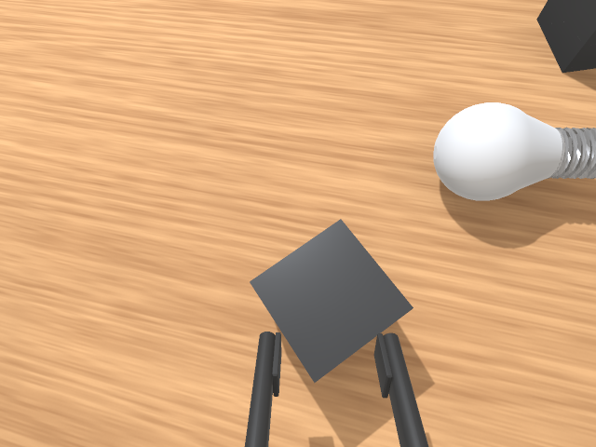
distant one of the spot at pixel (199, 188), the spot at pixel (358, 267) ... spot at pixel (199, 188)
the bulb at (508, 152) camera range (inches) ... 6.5
d(the bulb at (508, 152), the block at (330, 299)) (inches) ... 4.1
the block at (330, 299) range from camera (inches) ... 6.0
which farther the spot at pixel (259, 0) or the spot at pixel (174, 428) ... spot at pixel (259, 0)
sensor-to-spot at pixel (351, 409) distance (inches) ... 6.8
the spot at pixel (30, 314) distance from lens (inches) ... 8.1
